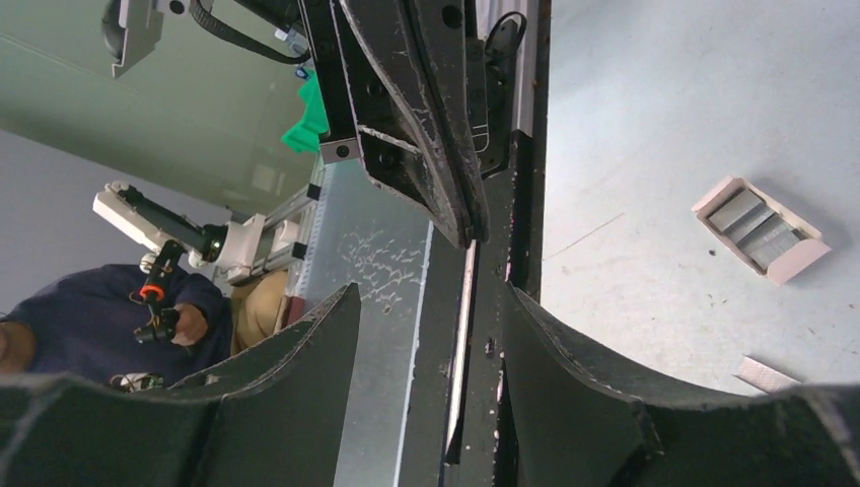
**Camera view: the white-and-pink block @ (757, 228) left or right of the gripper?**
right

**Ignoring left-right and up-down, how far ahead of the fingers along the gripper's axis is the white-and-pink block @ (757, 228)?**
0.078 m

